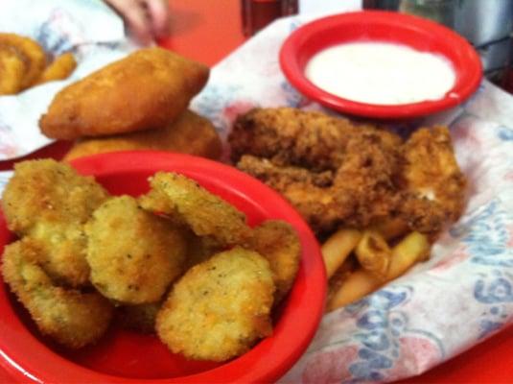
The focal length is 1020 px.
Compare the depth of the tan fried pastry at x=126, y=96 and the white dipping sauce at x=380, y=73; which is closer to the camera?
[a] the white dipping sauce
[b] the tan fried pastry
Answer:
[b] the tan fried pastry
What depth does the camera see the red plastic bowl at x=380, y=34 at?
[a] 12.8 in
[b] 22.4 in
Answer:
[b] 22.4 in
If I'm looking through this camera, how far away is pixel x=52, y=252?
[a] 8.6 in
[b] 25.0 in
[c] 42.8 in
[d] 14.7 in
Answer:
[d] 14.7 in
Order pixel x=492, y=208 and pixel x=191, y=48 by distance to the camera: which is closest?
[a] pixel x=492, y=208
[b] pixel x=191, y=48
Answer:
[a] pixel x=492, y=208
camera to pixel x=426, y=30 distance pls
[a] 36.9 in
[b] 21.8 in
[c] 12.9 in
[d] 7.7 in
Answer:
[b] 21.8 in
